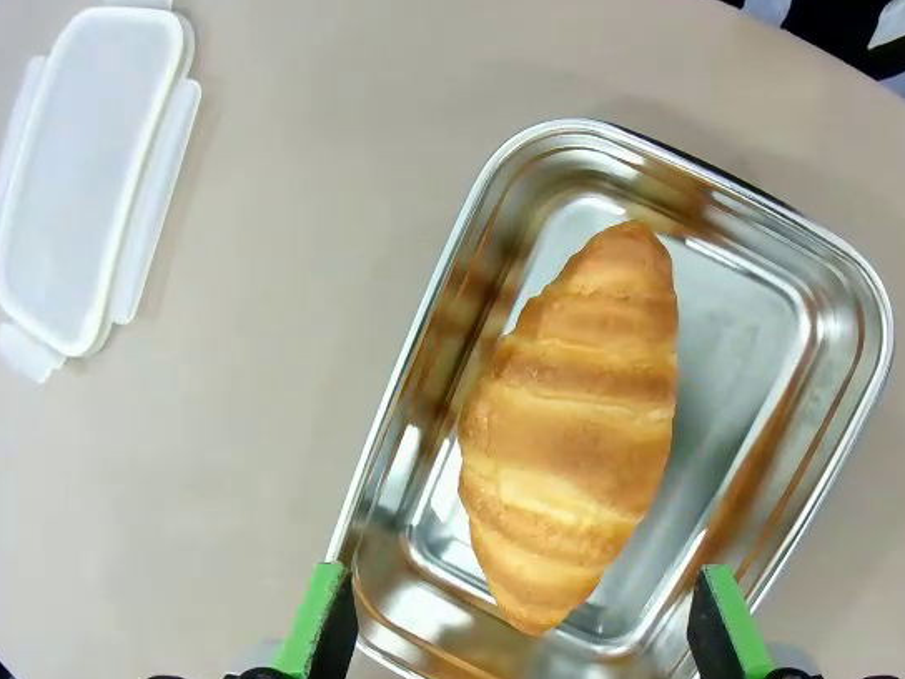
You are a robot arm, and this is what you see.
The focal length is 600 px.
Determine the length of the bread @ 566,415. Reply in plain English. 5.0 inches.
Not the length, the width: how wide is the bread @ 566,415? Reply in plain English. I'd put it at 2.5 inches.
